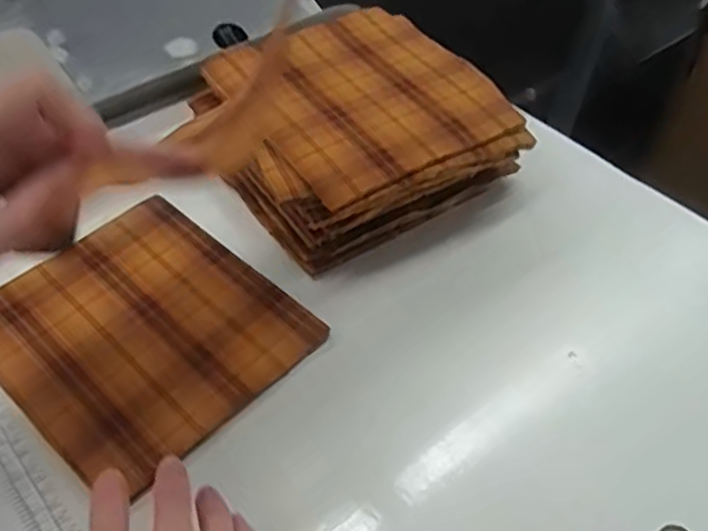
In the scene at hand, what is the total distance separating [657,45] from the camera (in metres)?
1.767

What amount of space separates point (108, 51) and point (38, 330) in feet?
1.679

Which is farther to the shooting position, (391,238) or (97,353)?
(391,238)

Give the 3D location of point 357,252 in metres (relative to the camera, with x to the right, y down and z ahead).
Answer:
(0.002, -0.009, 0.521)

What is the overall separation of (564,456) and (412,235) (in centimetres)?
19.3

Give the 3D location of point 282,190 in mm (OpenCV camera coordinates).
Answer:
(-48, -50, 479)

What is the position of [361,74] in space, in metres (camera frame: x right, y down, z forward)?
(0.006, -0.146, 0.553)

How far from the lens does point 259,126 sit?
0.497m

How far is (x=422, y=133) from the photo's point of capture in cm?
50.8

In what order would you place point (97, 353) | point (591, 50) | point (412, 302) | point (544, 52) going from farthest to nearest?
point (544, 52), point (591, 50), point (412, 302), point (97, 353)

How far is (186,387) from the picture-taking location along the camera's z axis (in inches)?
17.13

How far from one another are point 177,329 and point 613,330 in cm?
29.1

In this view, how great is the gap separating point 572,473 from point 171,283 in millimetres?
281

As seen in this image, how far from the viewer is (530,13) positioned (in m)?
1.643

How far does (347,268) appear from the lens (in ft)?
1.686

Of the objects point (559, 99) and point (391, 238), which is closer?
point (391, 238)

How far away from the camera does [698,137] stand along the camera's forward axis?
1355 millimetres

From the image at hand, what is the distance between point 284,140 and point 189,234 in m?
0.102

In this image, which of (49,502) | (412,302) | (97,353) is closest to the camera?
(49,502)

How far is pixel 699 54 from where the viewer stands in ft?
4.238

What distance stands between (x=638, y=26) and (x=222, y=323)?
1600 mm

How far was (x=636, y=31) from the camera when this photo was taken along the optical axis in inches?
69.16
